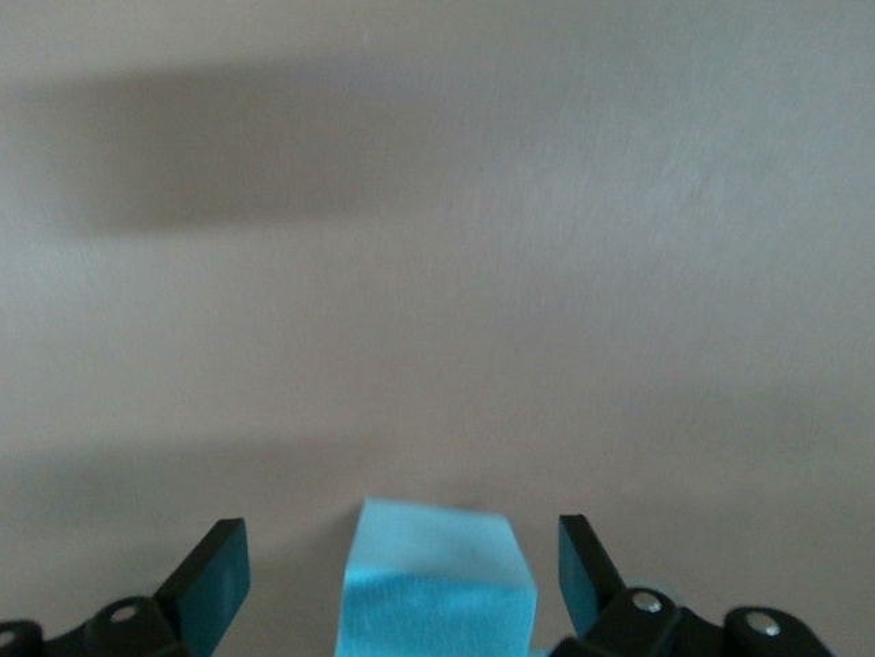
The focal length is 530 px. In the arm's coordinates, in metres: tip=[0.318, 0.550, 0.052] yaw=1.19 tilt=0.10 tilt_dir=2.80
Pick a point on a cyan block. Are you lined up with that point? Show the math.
Cyan block: pixel (438, 582)
Spot straight below the gripper: (414, 473)
Offset right in the picture ~ 0.009 m
Offset up in the picture ~ -0.016 m
Picture right, in the arm's axes = (cos(yaw), sin(yaw)) = (cos(1.19), sin(1.19)) = (0.372, 0.928)
Picture up, in the arm's axes = (-sin(yaw), cos(yaw)) = (-0.928, 0.372)
Move = offset right * picture right + offset up * picture up = 0.009 * (0.372, 0.928) + (-0.016) * (-0.928, 0.372) = (0.018, 0.002) m
Goal = tip + move = (0.318, 0.550) + (0.018, 0.002) = (0.336, 0.552) m
Distance to move = sqrt(0.018**2 + 0.002**2) = 0.018 m
Lined up (within 0.02 m)? 0.018 < 0.02, so yes
